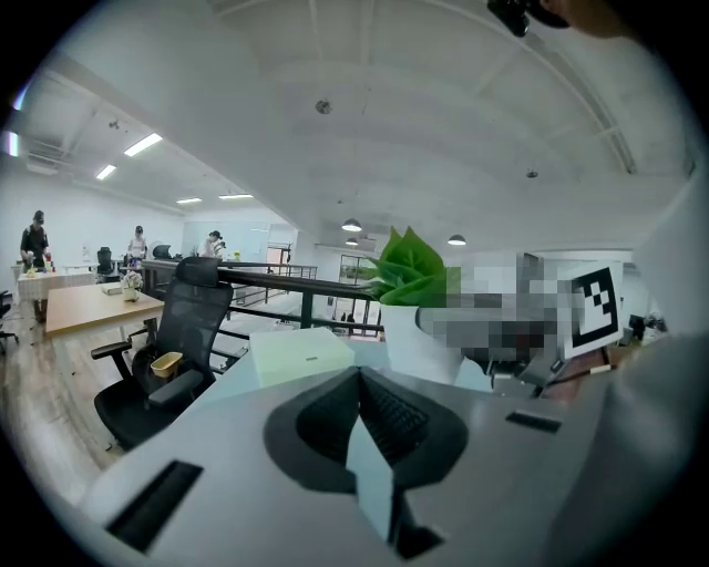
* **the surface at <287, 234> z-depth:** 5.3 m
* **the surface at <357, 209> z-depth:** 5.7 m
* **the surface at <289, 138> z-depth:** 2.4 m
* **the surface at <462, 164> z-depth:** 2.7 m
